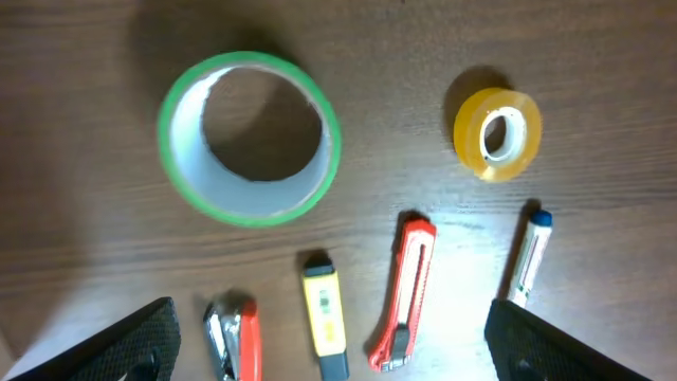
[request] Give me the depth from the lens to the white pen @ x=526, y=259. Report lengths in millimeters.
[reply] 262
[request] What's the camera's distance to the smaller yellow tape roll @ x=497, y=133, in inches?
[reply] 9.1
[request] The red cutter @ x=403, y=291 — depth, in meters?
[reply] 0.267
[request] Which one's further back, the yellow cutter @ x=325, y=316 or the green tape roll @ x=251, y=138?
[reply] yellow cutter
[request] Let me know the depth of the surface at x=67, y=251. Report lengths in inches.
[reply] 9.4
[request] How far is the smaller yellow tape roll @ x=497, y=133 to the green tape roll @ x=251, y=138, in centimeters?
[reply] 16.4
